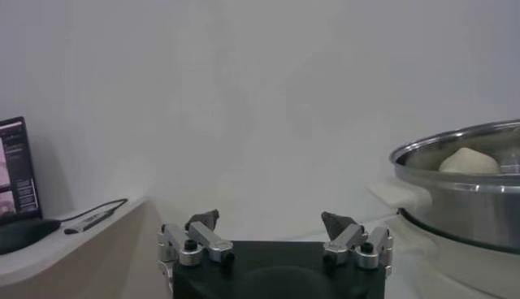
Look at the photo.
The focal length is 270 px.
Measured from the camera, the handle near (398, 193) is 12.4 in away.
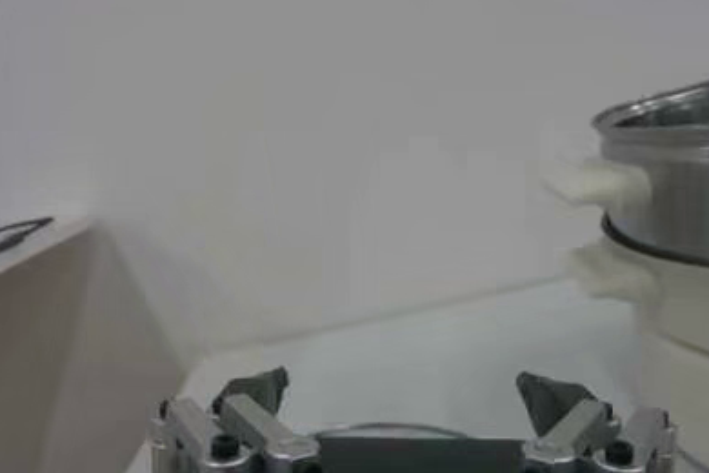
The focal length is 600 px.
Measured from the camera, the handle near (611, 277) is 14.5 in away.
